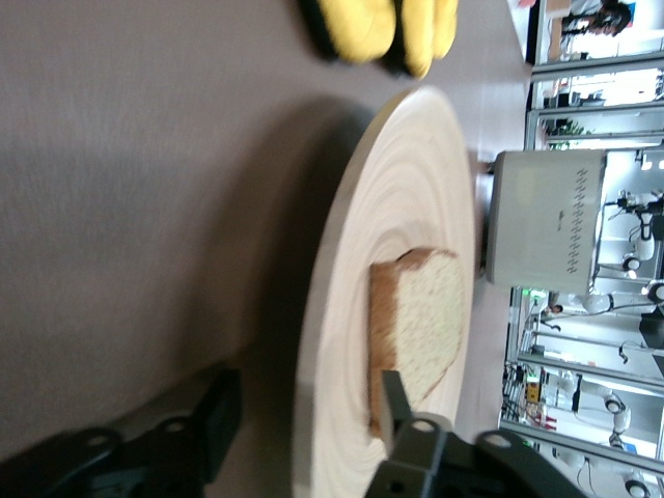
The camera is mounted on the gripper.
closer to camera (the bread at (426, 327) vs the plate at (353, 311)): The plate
closer to camera (point (190, 461) vs point (478, 79)): Point (190, 461)
closer to camera (point (249, 85) vs point (317, 178)): Point (249, 85)
closer to camera (point (205, 56) vs point (504, 169)): Point (205, 56)
point (321, 220) distance from viewpoint: 0.220 m
est. distance the plate at (353, 311) to the bread at (426, 327): 0.084 m
spatial distance point (321, 220) to point (478, 79): 0.474 m
